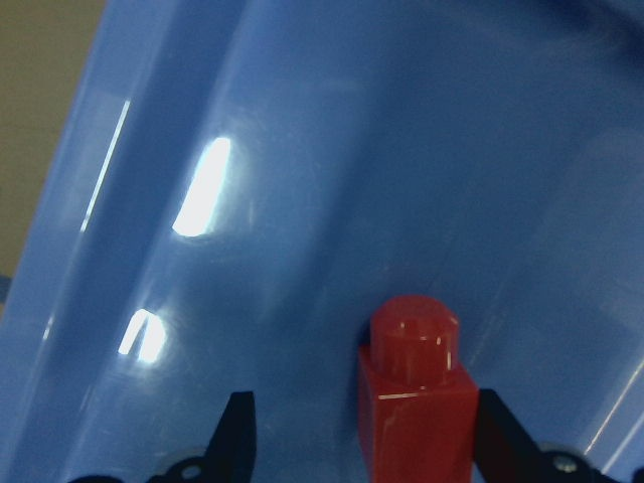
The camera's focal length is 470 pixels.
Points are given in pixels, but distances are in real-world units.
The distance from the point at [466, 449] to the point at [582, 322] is 2.7 inches.
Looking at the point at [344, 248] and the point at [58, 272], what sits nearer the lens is the point at [58, 272].
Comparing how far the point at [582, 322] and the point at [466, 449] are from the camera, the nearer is the point at [466, 449].
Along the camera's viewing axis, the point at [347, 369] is 6.6 inches out.
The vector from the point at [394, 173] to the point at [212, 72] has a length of 2.5 inches.
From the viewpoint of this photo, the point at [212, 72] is 5.2 inches away.
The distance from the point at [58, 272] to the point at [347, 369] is 3.9 inches.
